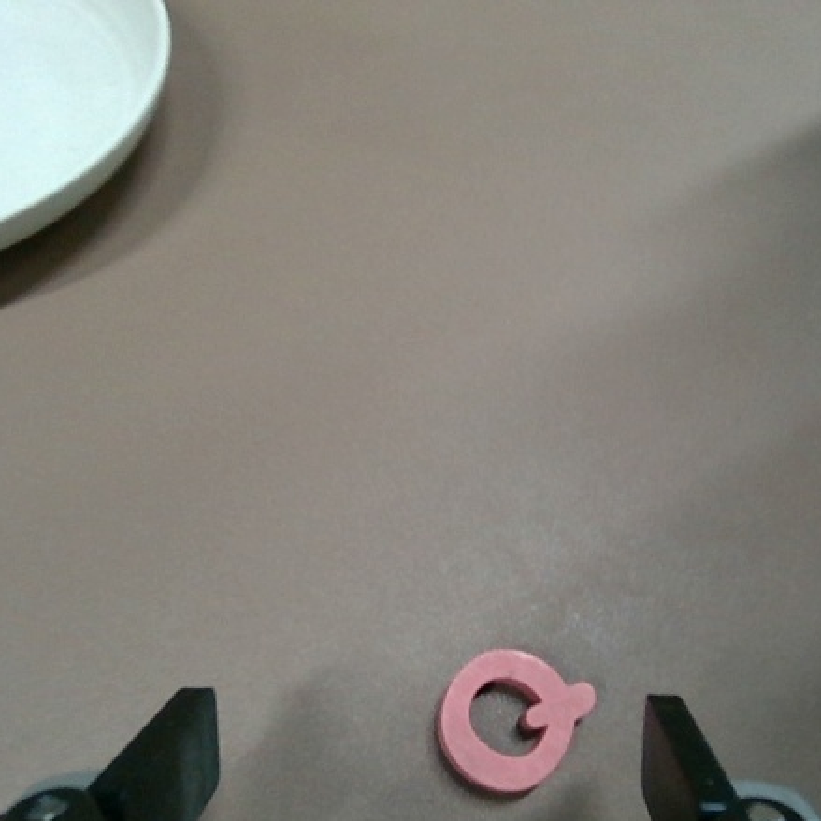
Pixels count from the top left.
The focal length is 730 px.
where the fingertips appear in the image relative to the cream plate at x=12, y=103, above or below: below
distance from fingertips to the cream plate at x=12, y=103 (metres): 0.26
